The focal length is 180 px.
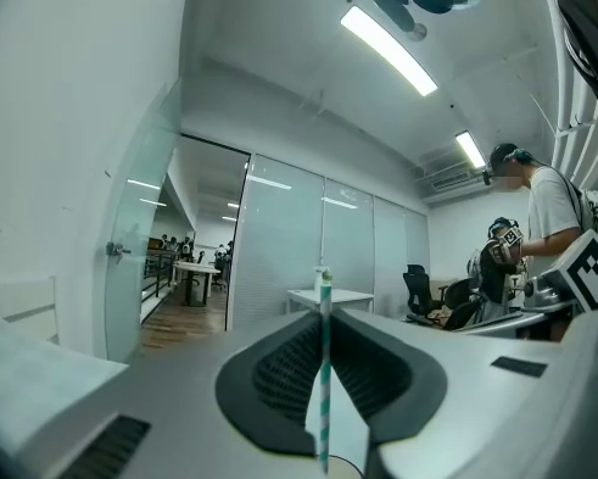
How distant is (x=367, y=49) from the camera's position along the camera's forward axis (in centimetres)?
133.7

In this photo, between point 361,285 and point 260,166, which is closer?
point 260,166

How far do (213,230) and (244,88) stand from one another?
2.944 metres

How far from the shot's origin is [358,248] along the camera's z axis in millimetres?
2805

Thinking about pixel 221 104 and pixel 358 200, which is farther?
pixel 358 200

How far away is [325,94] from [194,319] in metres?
3.910

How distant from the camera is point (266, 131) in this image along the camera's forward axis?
219.3 cm

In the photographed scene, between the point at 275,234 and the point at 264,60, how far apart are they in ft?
7.163

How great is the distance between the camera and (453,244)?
142.18 inches

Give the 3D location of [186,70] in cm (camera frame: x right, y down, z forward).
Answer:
(-141.5, -192.6, 150.4)

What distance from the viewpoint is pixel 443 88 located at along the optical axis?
1.501m

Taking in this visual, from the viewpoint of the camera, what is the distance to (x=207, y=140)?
6.063 ft

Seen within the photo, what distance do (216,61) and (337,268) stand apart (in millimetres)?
3252

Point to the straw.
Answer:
[325,389]

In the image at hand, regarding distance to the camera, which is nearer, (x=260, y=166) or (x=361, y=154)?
(x=260, y=166)

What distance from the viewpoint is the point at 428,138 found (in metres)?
2.578

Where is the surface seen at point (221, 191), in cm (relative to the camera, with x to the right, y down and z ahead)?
(-148.5, -86.6, 331.7)

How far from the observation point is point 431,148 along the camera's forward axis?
281.8 centimetres
